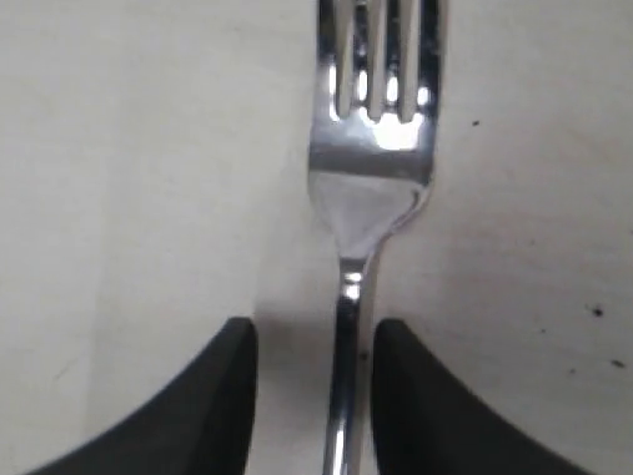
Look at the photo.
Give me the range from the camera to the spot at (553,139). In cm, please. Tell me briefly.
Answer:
The distance from the camera to the spot at (553,139) is 11.7 cm.
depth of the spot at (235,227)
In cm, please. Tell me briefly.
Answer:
The spot at (235,227) has a depth from the camera of 13.2 cm.
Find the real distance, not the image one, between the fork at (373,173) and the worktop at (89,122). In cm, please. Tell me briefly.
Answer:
The fork at (373,173) and the worktop at (89,122) sit about 6.7 cm from each other.
